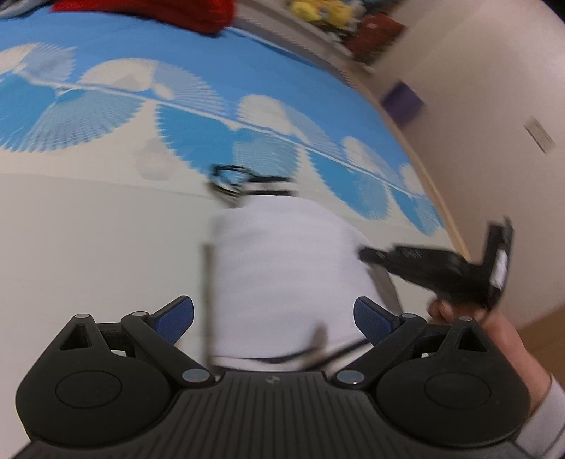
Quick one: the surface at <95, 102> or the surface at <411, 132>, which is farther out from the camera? Looks like the surface at <411, 132>.
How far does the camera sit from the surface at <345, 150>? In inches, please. Close to 24.2 in.
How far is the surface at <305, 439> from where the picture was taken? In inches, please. 1.6 in, roughly.
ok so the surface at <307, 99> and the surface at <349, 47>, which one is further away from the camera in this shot the surface at <349, 47>
